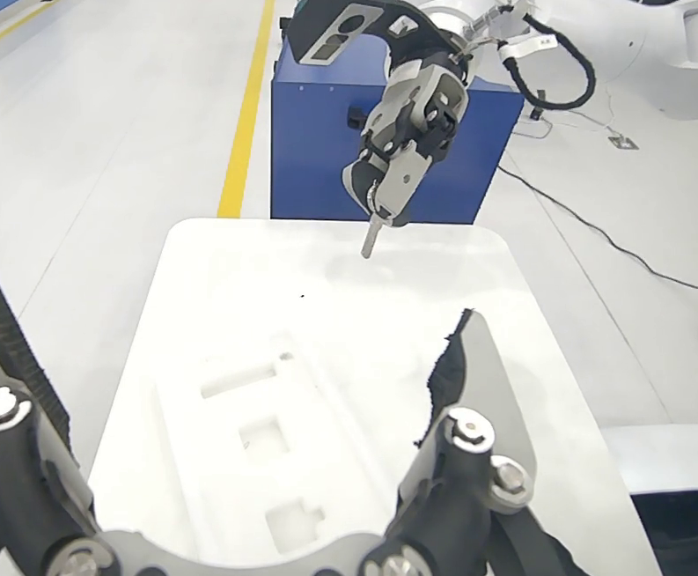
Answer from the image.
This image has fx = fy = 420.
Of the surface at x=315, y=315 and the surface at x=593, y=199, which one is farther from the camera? the surface at x=593, y=199
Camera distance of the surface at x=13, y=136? about 198.2 cm
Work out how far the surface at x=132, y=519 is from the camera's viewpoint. about 38.9 cm
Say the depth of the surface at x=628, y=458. about 85.9 cm
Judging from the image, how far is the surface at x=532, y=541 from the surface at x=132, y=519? about 44.0 cm
